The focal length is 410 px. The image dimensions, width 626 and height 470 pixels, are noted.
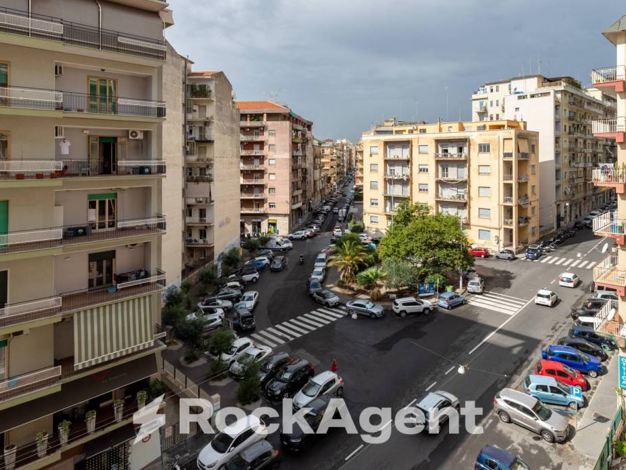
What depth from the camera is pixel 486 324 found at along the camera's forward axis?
1220 inches

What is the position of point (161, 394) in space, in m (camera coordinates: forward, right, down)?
(18.27, -6.77, 7.14)

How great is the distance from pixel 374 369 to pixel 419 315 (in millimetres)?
10294

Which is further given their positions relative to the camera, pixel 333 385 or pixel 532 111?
pixel 532 111

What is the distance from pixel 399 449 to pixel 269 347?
12.3m

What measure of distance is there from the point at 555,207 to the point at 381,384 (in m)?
55.5

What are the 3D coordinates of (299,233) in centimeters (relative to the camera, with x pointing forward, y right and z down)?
(6943, -225, -26)

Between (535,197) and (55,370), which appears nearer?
(55,370)

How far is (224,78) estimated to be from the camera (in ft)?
161

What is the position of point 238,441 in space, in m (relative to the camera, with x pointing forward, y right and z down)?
(17.44, -3.18, 8.79)

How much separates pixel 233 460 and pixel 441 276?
27259 mm

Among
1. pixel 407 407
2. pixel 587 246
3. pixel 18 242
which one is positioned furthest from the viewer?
pixel 587 246

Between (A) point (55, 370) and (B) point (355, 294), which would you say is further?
(B) point (355, 294)

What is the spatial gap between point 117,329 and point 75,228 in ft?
14.8

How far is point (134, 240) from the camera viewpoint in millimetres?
18017

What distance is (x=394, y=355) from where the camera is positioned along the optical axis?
1043 inches

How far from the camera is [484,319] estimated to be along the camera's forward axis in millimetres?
32006

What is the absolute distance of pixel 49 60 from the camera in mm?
15848

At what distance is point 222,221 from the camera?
164ft

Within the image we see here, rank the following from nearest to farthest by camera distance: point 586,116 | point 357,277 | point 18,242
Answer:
point 18,242, point 357,277, point 586,116

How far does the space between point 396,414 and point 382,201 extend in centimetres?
4753

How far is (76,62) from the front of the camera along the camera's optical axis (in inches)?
659

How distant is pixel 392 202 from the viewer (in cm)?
6333
